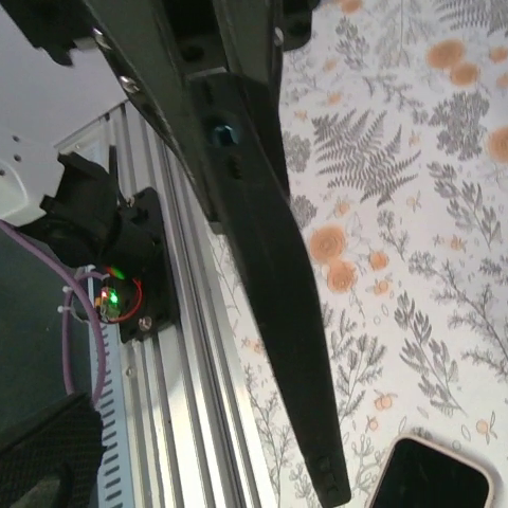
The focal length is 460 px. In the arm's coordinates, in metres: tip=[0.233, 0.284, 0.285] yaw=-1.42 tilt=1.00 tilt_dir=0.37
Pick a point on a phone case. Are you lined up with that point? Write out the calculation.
Phone case: pixel (422, 441)
Where the gripper would land if lowered vertically: (461, 487)
Offset right in the picture ≈ -0.022 m
Offset up in the picture ≈ 0.030 m
Picture right, in the arm's axes = (cos(yaw), sin(yaw)) = (cos(-1.42), sin(-1.42)) = (0.150, -0.989)
Picture up, in the arm's axes = (-sin(yaw), cos(yaw)) = (0.989, 0.150)
Move = offset right × picture right + offset up × picture up = -0.022 × (0.150, -0.989) + 0.030 × (0.989, 0.150) = (0.026, 0.026) m
Target = tip + move = (0.233, 0.284) + (0.026, 0.026) = (0.259, 0.310) m
Distance to move = √(0.026² + 0.026²) = 0.037 m
Lined up (within 0.02 m)? 0.037 ≥ 0.02, so no
